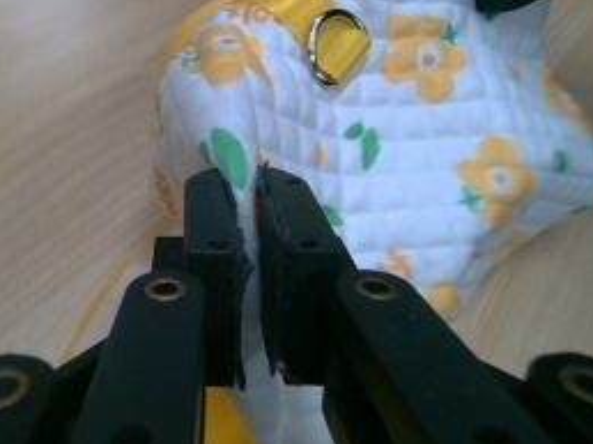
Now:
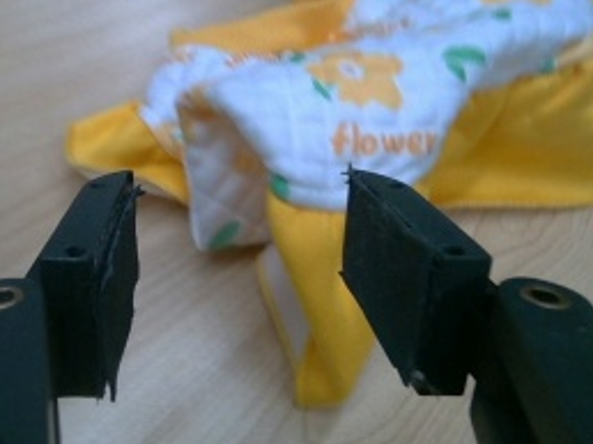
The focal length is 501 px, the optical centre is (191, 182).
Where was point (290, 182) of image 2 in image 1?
moved
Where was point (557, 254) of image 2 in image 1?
hidden
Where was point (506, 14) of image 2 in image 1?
moved
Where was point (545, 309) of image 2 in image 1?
on the gripper
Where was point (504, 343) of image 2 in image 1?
on the gripper
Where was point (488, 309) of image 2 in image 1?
on the gripper
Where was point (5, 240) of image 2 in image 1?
out of view
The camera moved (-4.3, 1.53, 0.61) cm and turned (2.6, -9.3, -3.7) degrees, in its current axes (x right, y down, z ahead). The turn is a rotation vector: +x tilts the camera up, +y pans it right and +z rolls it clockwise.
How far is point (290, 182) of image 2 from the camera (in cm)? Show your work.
Match in image 1: it moved, so can't triangulate
Estimated depth ≈ 12.6 cm
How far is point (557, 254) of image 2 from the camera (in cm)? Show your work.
Match in image 1: hidden, so can't triangulate
Estimated depth ≈ 19.3 cm
